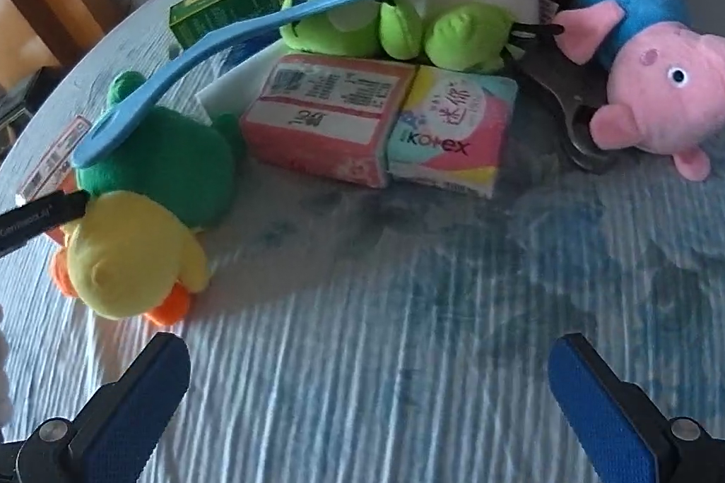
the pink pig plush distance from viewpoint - 21.8 cm.
